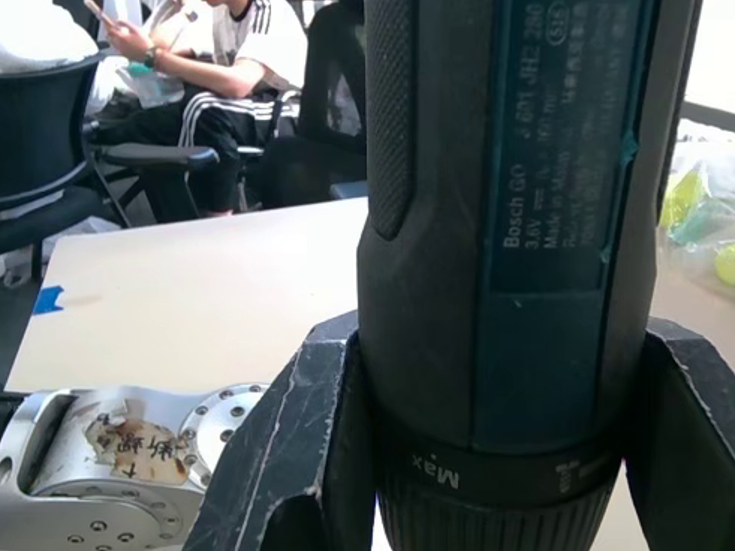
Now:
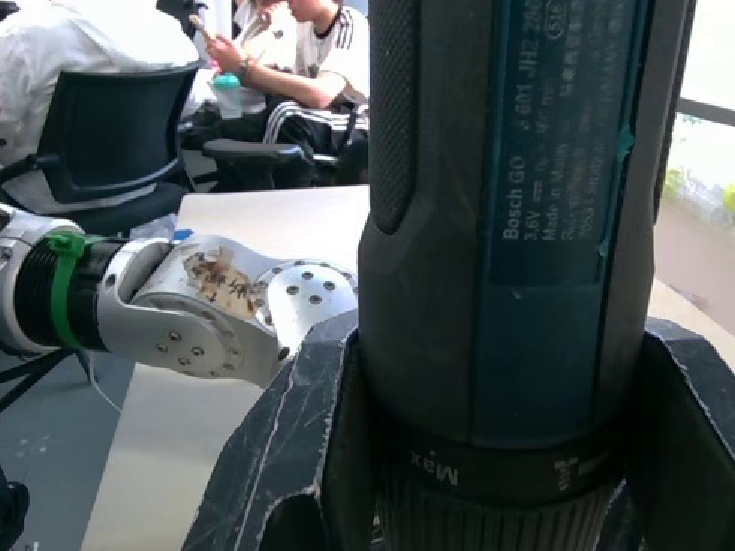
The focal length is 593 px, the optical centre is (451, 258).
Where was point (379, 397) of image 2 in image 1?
on the gripper
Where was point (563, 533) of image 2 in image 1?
on the gripper
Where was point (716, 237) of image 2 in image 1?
hidden
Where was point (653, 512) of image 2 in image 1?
on the gripper
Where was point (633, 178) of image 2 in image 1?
on the gripper
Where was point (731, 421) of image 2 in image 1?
on the gripper
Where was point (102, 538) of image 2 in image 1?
out of view
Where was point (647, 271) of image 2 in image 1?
on the gripper
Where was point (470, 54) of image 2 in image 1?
on the gripper
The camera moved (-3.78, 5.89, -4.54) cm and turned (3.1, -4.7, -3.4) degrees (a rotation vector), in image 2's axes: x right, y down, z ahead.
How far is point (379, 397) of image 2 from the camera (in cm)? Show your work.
Match in image 1: it moves with the camera, so can't triangulate
Estimated depth: about 7.5 cm
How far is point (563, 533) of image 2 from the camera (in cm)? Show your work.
Match in image 1: it moves with the camera, so can't triangulate
Estimated depth: about 7.7 cm
